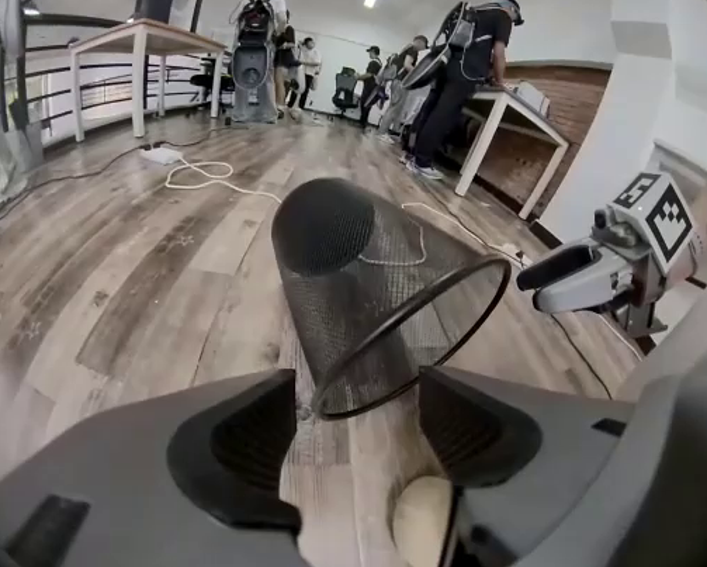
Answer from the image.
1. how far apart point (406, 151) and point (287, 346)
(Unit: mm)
1802
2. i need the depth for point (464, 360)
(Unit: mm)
349
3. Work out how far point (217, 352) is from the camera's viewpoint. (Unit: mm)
257
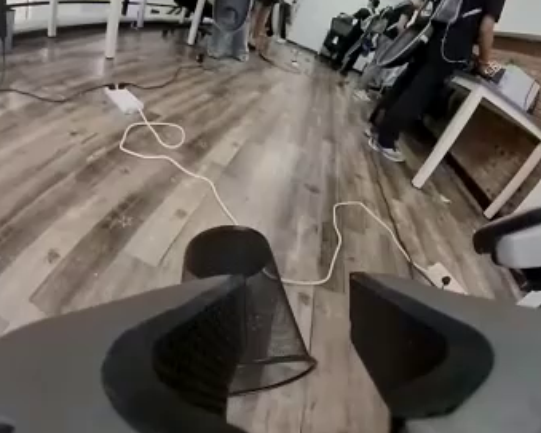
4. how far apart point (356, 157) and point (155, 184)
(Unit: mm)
1143
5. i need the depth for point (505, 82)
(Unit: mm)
991
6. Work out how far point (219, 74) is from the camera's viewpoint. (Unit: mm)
1676
